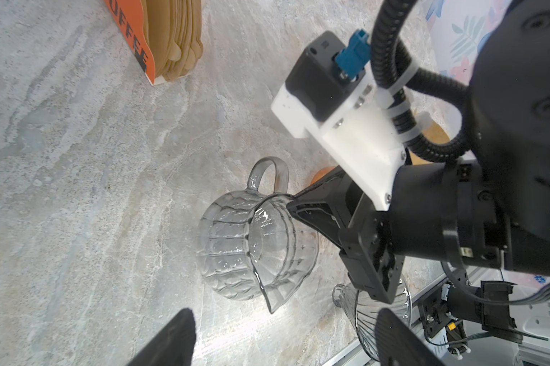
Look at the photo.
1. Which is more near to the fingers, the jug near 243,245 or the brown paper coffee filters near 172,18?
The jug
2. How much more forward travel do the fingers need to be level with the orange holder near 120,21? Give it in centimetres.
25.0 cm
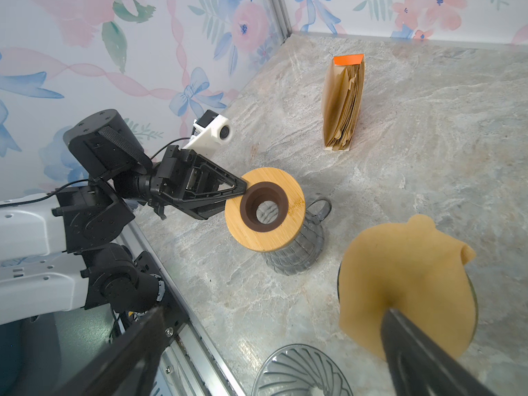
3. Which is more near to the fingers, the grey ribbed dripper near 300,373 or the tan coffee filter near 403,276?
The tan coffee filter
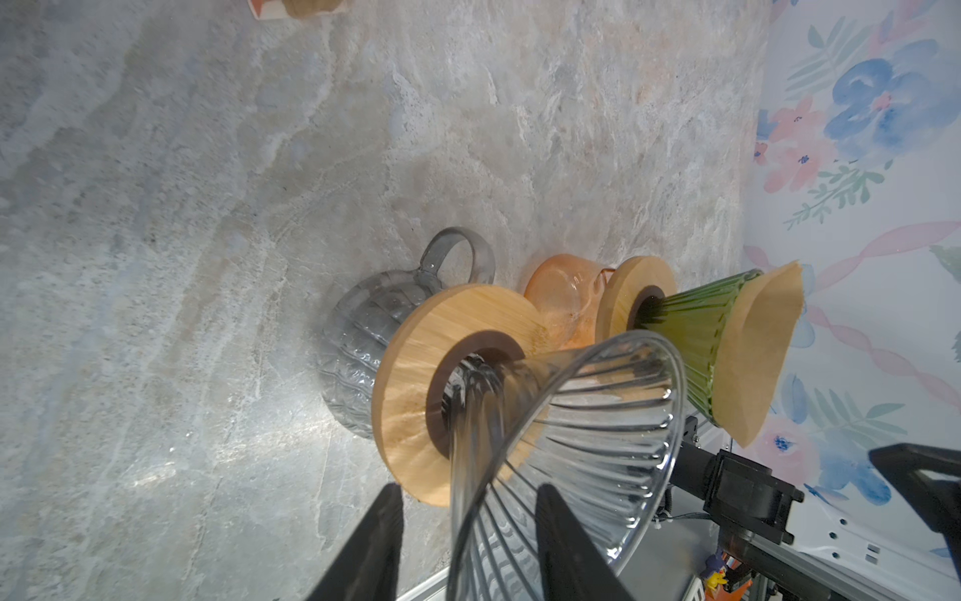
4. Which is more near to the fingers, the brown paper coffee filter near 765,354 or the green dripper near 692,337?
The green dripper
